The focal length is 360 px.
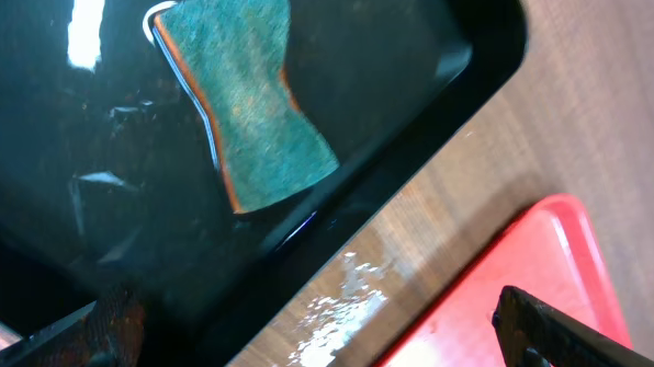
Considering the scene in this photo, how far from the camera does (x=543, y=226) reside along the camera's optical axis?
11.54 inches

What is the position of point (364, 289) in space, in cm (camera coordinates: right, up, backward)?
(2.4, -6.8, -22.9)

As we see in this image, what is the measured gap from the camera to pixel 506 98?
0.851 feet

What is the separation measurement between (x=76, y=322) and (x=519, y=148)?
0.287m

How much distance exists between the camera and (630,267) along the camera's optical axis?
14.53 inches

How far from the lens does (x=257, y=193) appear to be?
0.518ft

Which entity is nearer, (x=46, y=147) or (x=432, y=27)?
(x=46, y=147)

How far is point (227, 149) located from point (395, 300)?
0.156m

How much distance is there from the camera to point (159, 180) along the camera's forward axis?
0.165 metres

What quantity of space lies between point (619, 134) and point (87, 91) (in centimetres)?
40.9

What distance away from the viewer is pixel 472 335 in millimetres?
276

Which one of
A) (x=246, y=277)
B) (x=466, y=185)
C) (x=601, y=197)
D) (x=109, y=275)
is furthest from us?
(x=601, y=197)

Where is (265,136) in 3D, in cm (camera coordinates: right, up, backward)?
(-2.7, 2.0, -15.4)

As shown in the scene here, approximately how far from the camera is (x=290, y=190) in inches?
6.38

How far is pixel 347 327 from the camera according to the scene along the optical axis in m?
0.228

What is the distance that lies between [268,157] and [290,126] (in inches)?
0.68

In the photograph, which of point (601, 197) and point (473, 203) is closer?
point (473, 203)

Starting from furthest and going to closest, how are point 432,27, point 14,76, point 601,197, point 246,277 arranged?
point 601,197 → point 432,27 → point 246,277 → point 14,76

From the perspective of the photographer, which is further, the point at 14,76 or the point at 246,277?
the point at 246,277

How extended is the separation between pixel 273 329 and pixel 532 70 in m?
0.258

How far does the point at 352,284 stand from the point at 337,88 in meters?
0.120

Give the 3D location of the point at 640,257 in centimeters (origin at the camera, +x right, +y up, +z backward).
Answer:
(32.6, -7.8, -37.5)

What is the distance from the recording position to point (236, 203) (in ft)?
0.529
